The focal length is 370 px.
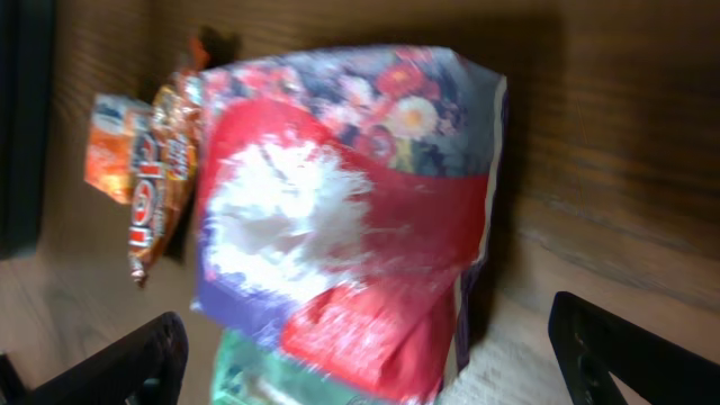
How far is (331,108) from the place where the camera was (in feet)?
0.412

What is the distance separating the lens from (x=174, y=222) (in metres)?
0.259

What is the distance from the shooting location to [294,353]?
0.449 ft

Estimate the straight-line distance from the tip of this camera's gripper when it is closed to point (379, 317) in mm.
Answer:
21

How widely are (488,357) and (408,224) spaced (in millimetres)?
84

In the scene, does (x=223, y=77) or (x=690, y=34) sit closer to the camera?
(x=690, y=34)

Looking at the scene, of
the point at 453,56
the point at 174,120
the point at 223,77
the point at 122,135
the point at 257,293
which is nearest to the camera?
the point at 453,56

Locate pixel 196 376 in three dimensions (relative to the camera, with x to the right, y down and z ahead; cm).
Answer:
(-12.0, 13.1, 27.1)

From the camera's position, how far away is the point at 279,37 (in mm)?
215

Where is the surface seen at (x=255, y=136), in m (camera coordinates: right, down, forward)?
(-0.040, -0.025, 0.144)

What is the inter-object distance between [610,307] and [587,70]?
3.43 inches

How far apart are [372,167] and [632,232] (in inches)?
3.76

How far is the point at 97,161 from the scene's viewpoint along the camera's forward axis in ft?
0.898

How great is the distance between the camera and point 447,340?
118 millimetres

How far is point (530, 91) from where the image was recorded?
0.144 m

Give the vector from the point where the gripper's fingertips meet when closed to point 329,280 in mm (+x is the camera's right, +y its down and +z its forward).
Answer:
(-9, -9, 26)

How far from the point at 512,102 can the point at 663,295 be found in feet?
0.283

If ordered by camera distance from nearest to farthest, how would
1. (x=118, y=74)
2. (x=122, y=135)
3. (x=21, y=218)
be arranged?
1. (x=122, y=135)
2. (x=118, y=74)
3. (x=21, y=218)

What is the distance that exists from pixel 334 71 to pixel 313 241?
60 millimetres

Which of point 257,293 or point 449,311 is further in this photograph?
point 257,293

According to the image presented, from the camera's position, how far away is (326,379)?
162 mm

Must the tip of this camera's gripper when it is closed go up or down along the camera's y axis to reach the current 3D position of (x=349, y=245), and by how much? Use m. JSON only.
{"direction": "up", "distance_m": 0.021}

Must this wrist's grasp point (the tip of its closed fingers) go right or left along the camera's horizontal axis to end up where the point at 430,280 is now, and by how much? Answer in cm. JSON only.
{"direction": "right", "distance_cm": 2.2}

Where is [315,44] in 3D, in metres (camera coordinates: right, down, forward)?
(-0.023, -0.086, 0.201)

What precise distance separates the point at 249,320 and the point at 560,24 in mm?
168

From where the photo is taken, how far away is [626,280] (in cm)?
12.9
